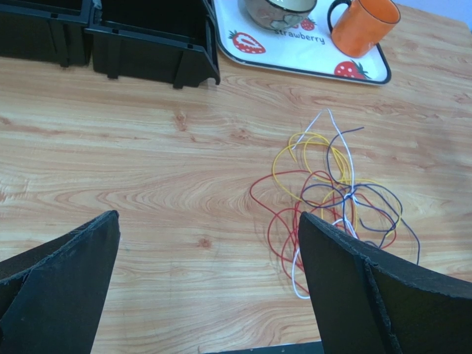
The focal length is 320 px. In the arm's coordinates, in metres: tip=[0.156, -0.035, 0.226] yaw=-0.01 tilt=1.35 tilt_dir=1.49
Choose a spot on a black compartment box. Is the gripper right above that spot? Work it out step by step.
Black compartment box: pixel (16, 28)
Where the gripper would land: (150, 287)
Gap right in the picture ≈ -0.181 m
Gap up in the picture ≈ 0.258 m
Picture right, in the arm's axes = (cos(yaw), sin(yaw)) = (cos(-0.01), sin(-0.01)) = (1.000, -0.010)
Picture up, in the arm's axes = (-sin(yaw), cos(yaw)) = (0.010, 1.000)
Move = gap right * picture right + gap up * picture up = -0.181 * (1.000, -0.010) + 0.258 * (0.010, 1.000) = (-0.178, 0.260) m
New position = tip + move = (0.156, -0.035) + (-0.178, 0.260) = (-0.022, 0.225) m
Distance to move = sqrt((-0.178)^2 + 0.260^2) = 0.315 m
Lined up (within 0.02 m)? 0.315 >= 0.02, so no
